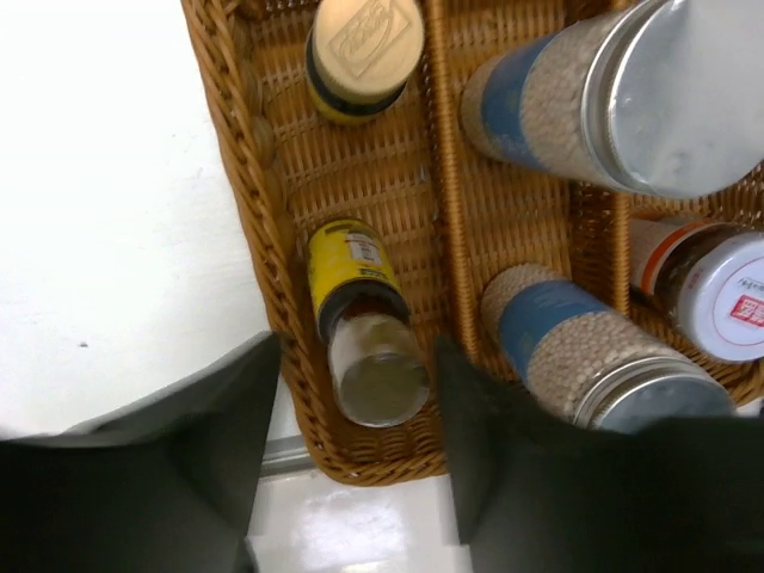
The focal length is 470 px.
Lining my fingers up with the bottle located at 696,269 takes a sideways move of 6 inches to the right.
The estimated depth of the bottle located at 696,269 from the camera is 9 inches.
